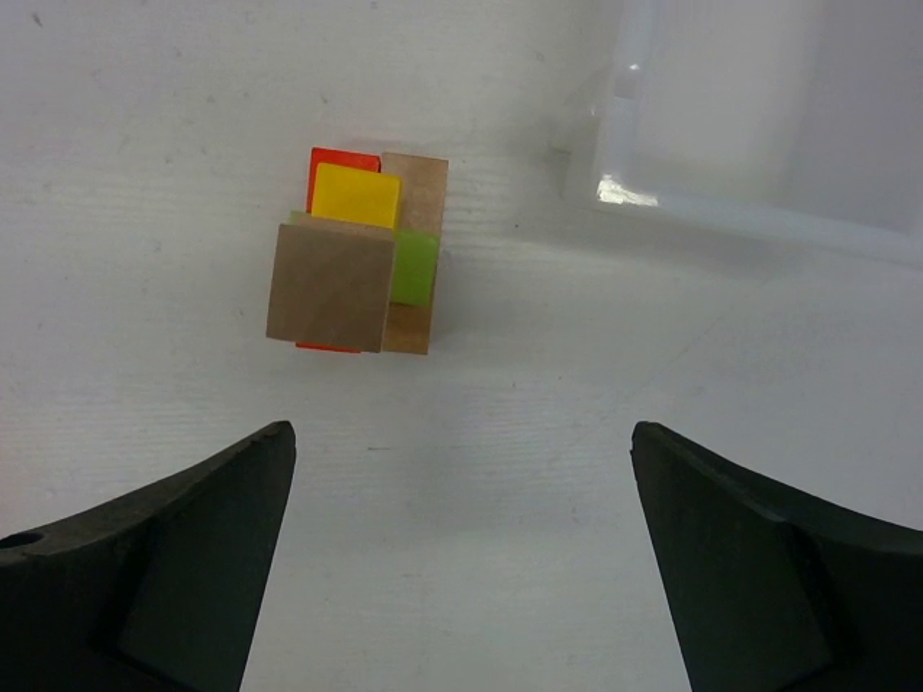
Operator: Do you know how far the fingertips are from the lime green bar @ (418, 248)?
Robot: I'd put it at 7.5 cm.
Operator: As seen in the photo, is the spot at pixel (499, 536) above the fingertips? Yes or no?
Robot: No.
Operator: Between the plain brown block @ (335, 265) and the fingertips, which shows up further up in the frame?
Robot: The plain brown block @ (335, 265) is further up in the frame.
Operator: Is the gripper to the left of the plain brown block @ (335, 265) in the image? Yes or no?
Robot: No
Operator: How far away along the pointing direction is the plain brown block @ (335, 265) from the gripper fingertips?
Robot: Estimated 1.1 cm.
